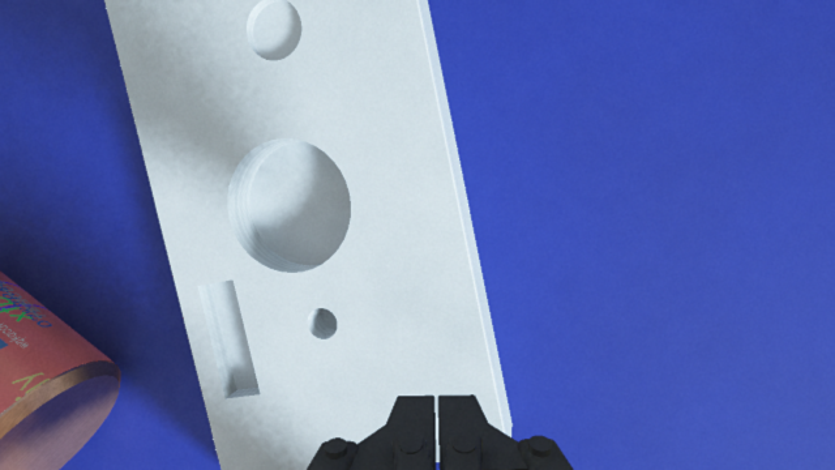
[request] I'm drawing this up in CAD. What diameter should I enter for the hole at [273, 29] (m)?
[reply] about 0.02 m
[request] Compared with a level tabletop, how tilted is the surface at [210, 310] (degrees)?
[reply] about 87 deg
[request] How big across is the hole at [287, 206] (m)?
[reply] about 0.05 m
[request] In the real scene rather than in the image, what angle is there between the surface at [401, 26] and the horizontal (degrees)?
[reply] about 0 deg
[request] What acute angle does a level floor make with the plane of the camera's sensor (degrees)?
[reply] about 14 deg
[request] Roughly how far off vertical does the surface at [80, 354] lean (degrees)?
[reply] about 14 deg
